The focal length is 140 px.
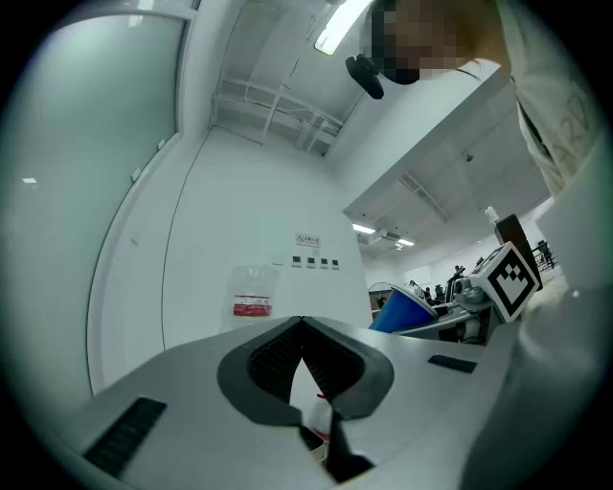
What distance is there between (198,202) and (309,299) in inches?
46.17

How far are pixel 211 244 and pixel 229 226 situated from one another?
0.651 ft

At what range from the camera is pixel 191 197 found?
933mm

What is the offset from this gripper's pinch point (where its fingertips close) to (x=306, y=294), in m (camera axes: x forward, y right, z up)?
(1.013, 0.004, -0.340)

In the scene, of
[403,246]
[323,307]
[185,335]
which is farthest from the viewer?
[403,246]

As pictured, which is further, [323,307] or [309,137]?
[309,137]

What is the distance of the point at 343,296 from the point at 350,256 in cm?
47.3

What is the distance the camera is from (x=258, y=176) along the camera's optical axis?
53.87 inches

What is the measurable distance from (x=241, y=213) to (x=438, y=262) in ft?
20.881

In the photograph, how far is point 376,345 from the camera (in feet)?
0.183

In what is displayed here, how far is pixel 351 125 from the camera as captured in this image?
69.50 inches

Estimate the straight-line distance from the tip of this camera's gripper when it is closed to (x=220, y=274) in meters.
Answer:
0.954

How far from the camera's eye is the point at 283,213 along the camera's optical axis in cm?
133.0

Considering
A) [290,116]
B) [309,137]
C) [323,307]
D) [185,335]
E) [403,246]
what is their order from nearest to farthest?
1. [185,335]
2. [323,307]
3. [290,116]
4. [309,137]
5. [403,246]

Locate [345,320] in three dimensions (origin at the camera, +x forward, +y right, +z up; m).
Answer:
(1.201, 0.360, -0.680)

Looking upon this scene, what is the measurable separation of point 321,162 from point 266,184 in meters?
1.260

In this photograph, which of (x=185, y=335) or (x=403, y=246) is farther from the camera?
(x=403, y=246)

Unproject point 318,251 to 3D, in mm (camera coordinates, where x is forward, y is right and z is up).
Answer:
(1362, 123, -56)

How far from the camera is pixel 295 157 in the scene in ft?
6.076

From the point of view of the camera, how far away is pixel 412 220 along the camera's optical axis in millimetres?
4205

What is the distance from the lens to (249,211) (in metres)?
1.164

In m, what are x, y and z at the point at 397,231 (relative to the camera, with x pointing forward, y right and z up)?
(4.768, 3.392, 0.526)

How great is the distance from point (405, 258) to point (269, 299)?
6.362 m

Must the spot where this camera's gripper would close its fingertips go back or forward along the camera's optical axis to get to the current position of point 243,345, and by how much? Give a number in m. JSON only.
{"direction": "back", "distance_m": 0.053}

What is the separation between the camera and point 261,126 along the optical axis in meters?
1.761

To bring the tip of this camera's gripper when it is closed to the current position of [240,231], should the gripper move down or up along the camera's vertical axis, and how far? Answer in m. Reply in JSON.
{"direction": "up", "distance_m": 0.164}
